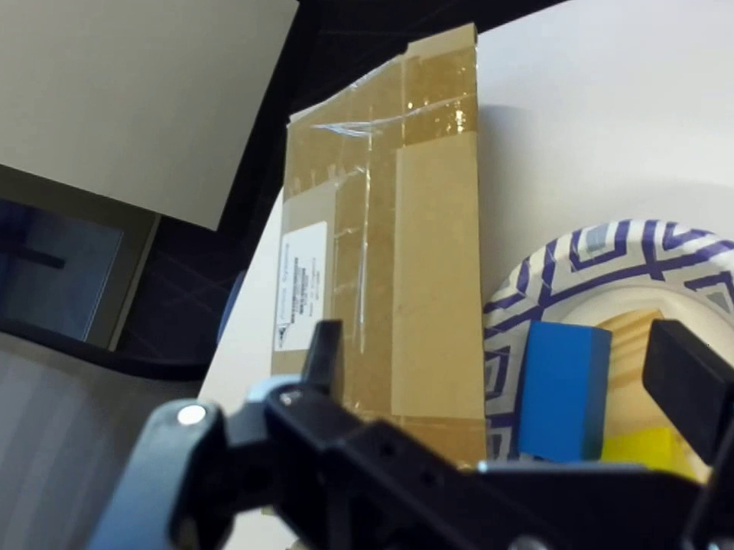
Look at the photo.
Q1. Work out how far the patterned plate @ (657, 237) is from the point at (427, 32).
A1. 139.5 centimetres.

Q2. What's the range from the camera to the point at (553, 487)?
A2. 9.0 centimetres.

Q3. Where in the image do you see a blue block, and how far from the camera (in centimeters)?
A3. (562, 389), 25.5 centimetres

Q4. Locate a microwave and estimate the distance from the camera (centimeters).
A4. I can't find the microwave in this picture.

